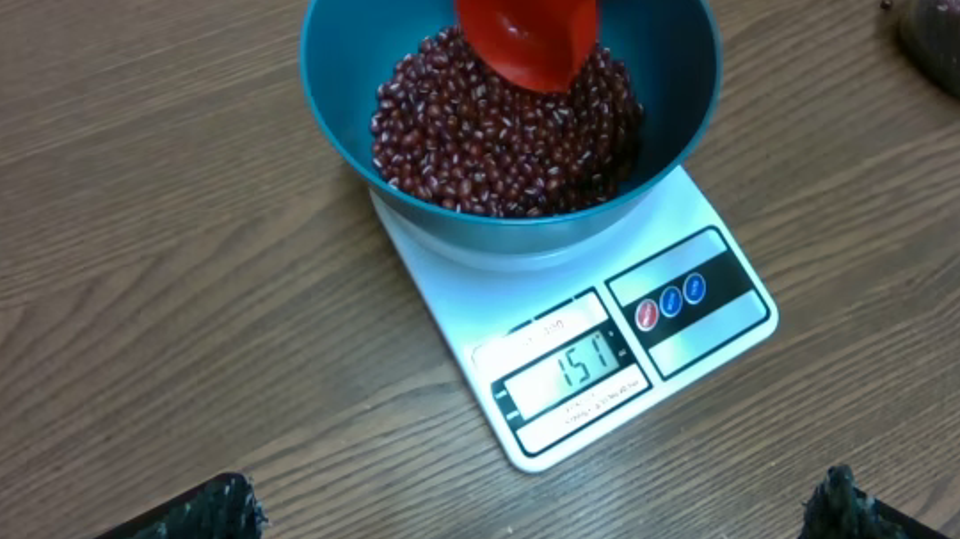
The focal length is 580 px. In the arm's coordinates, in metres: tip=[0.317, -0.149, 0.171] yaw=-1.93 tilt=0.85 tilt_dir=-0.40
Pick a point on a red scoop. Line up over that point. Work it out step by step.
Red scoop: pixel (528, 20)
Where the gripper would land: (515, 531)
Gap right in the image ≈ -0.001 m
Gap up in the image ≈ 0.205 m
Image right, in the arm's axes = (cos(yaw), sin(yaw)) = (cos(-1.93), sin(-1.93)) = (-0.352, -0.936)
Image up, in the arm's axes = (-sin(yaw), cos(yaw)) = (0.936, -0.352)
Move = gap right × image right + gap up × image up = -0.001 × (-0.352, -0.936) + 0.205 × (0.936, -0.352) = (0.192, -0.071) m
Goal = tip + move = (0.317, -0.149) + (0.192, -0.071) = (0.509, -0.220) m
Distance to move = √(0.192² + (-0.071)²) = 0.205 m
Lined up before the move (within 0.02 m)? 0.205 ≥ 0.02, so no
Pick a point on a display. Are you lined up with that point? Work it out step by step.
Display: pixel (584, 362)
Where the gripper would land: (515, 531)
Gap right in the image ≈ 0.030 m
Gap up in the image ≈ 0.074 m
Image right, in the arm's axes = (cos(yaw), sin(yaw)) = (cos(-1.93), sin(-1.93)) = (-0.352, -0.936)
Image up, in the arm's axes = (-sin(yaw), cos(yaw)) = (0.936, -0.352)
Move = gap right × image right + gap up × image up = 0.030 × (-0.352, -0.936) + 0.074 × (0.936, -0.352) = (0.059, -0.054) m
Goal = tip + move = (0.317, -0.149) + (0.059, -0.054) = (0.376, -0.203) m
Distance to move = √(0.059² + (-0.054)²) = 0.080 m
Lined up (within 0.02 m)? 0.080 ≥ 0.02, so no
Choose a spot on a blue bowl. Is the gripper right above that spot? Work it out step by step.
Blue bowl: pixel (370, 20)
Where the gripper would land: (515, 531)
Gap right in the image ≈ -0.073 m
Gap up in the image ≈ 0.213 m
Image right, in the arm's axes = (cos(yaw), sin(yaw)) = (cos(-1.93), sin(-1.93)) = (-0.352, -0.936)
Image up, in the arm's axes = (-sin(yaw), cos(yaw)) = (0.936, -0.352)
Move = gap right × image right + gap up × image up = -0.073 × (-0.352, -0.936) + 0.213 × (0.936, -0.352) = (0.225, -0.007) m
Goal = tip + move = (0.317, -0.149) + (0.225, -0.007) = (0.542, -0.156) m
Distance to move = √(0.225² + (-0.007)²) = 0.225 m
Lined up (within 0.02 m)? 0.225 ≥ 0.02, so no
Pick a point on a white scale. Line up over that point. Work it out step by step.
White scale: pixel (592, 326)
Where the gripper would land: (515, 531)
Gap right in the image ≈ 0.034 m
Gap up in the image ≈ 0.091 m
Image right, in the arm's axes = (cos(yaw), sin(yaw)) = (cos(-1.93), sin(-1.93)) = (-0.352, -0.936)
Image up, in the arm's axes = (-sin(yaw), cos(yaw)) = (0.936, -0.352)
Move = gap right × image right + gap up × image up = 0.034 × (-0.352, -0.936) + 0.091 × (0.936, -0.352) = (0.073, -0.064) m
Goal = tip + move = (0.317, -0.149) + (0.073, -0.064) = (0.390, -0.213) m
Distance to move = √(0.073² + (-0.064)²) = 0.097 m
Lined up before the move (within 0.02 m)? 0.097 ≥ 0.02, so no
